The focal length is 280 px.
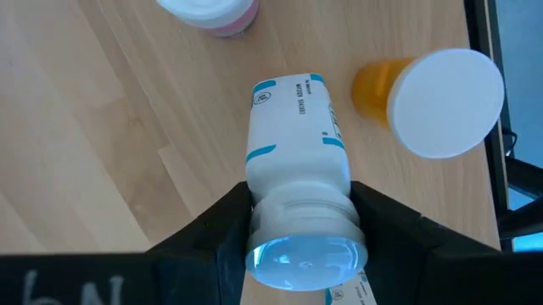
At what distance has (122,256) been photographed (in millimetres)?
35

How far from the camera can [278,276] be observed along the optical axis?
0.090 meters

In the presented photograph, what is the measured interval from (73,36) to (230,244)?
0.700 ft

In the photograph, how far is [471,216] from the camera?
7.95 inches

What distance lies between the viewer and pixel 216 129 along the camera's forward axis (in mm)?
176

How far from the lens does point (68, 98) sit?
21.2 cm

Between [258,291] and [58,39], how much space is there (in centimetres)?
24.0

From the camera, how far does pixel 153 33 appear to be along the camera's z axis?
158mm

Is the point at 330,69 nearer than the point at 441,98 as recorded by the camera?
No

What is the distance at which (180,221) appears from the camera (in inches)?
9.70

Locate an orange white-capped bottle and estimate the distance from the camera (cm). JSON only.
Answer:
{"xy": [428, 97], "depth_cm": 10.8}

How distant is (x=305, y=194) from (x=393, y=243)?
0.028 meters

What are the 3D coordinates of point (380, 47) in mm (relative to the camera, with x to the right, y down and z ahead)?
(66, -63, 165)

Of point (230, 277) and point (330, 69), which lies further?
point (330, 69)

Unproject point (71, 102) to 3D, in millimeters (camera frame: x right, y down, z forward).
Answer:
(-154, -39, 212)

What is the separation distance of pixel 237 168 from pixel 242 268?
0.101m

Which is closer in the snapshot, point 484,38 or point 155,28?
point 155,28

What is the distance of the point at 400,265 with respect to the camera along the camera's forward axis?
0.066 metres
